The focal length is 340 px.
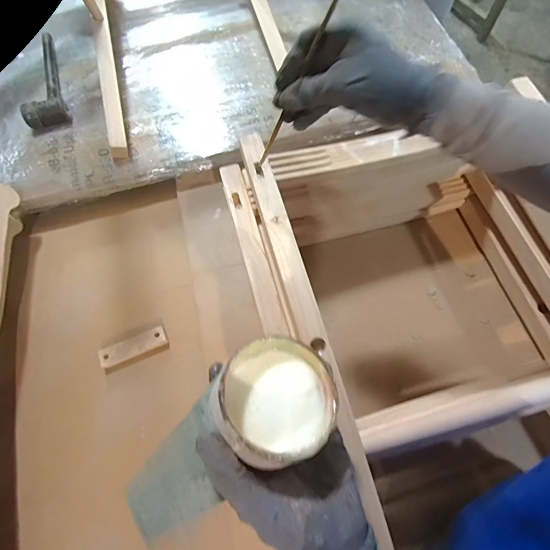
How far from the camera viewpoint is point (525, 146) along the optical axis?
0.268 metres

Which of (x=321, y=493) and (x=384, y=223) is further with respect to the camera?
(x=384, y=223)

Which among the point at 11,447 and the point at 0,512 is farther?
the point at 11,447

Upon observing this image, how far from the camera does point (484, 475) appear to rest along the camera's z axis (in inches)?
20.05

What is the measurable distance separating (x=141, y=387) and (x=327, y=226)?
1.386 ft

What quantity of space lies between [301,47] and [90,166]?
1.839 feet

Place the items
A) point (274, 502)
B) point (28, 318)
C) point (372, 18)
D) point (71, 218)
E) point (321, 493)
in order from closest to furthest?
point (274, 502)
point (321, 493)
point (28, 318)
point (71, 218)
point (372, 18)

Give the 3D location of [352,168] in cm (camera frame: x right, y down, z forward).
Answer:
(11.0, -15.1, 48.6)

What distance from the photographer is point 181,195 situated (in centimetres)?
71.7

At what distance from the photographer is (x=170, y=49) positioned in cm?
82.0

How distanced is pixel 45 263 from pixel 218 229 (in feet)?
1.180

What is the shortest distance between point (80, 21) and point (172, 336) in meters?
0.861

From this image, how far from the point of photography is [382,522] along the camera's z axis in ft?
1.111

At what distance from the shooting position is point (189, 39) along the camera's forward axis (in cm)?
84.5

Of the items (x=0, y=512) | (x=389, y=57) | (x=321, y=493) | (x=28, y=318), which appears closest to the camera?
(x=321, y=493)

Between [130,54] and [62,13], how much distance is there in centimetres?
26.0

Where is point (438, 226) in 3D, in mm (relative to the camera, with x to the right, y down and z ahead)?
(319, -95, 671)

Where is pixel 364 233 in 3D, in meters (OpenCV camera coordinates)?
(0.168, -0.079, 0.650)

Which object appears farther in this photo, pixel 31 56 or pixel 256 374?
pixel 31 56

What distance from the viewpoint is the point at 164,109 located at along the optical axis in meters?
0.726

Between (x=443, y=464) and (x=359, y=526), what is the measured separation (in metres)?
0.373

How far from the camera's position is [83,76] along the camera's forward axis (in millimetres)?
810

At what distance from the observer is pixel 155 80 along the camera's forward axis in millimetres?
772
